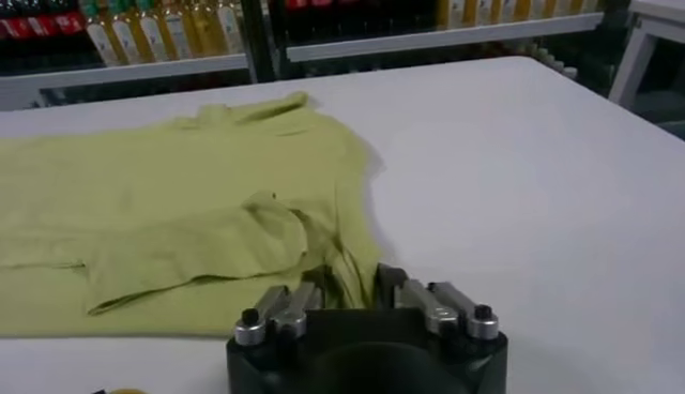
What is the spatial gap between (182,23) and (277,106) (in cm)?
72.0

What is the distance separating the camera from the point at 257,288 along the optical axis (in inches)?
10.07

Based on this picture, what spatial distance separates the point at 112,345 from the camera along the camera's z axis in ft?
0.713

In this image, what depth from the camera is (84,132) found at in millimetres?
475

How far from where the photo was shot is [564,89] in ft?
1.496

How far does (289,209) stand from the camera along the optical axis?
0.279 m

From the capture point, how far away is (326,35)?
3.287ft

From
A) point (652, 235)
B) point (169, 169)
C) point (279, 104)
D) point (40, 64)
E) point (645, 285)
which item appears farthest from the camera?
point (40, 64)

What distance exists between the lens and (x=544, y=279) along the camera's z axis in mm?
230

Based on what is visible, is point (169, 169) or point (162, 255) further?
point (169, 169)

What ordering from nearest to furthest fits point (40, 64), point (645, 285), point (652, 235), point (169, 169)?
point (645, 285)
point (652, 235)
point (169, 169)
point (40, 64)

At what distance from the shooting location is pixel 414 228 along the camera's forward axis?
278 millimetres

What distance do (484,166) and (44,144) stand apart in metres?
0.522

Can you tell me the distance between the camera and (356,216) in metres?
0.280

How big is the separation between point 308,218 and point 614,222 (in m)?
0.231

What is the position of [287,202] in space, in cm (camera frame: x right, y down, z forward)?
(-5.0, 0.1, 30.1)

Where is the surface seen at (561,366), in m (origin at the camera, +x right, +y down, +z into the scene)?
(0.113, 0.087, 0.186)

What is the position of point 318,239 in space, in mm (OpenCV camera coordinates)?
(-21, 28, 261)

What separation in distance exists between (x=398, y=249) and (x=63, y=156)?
0.407 metres

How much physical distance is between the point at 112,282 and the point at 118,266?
1.5 centimetres

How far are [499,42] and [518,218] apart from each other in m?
1.097

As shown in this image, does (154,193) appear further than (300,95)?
No

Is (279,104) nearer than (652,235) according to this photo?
No
